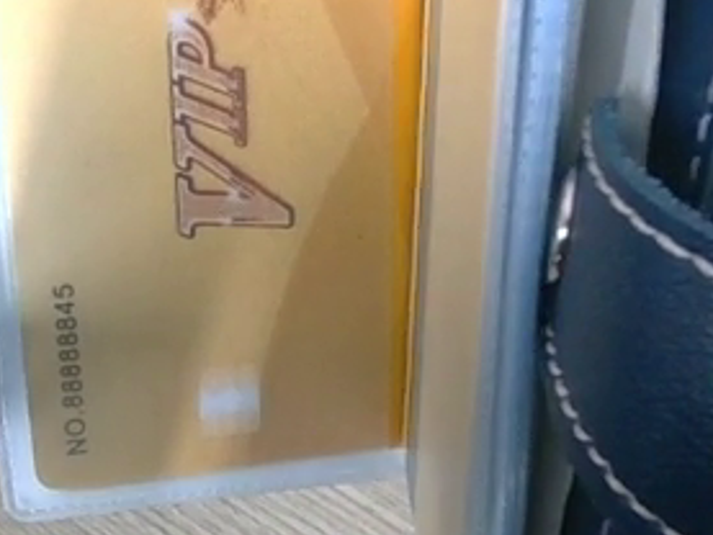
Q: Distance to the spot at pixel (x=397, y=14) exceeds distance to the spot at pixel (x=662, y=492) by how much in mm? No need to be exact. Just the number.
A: 48
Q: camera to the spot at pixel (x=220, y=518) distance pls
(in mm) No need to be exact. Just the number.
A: 292
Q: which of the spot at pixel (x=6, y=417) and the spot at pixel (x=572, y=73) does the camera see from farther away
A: spot at pixel (x=6, y=417)
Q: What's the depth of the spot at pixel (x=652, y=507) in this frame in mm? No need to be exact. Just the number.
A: 71
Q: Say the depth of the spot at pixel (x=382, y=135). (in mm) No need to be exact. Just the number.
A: 125
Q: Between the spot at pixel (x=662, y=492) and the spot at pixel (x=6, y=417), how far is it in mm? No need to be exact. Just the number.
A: 90
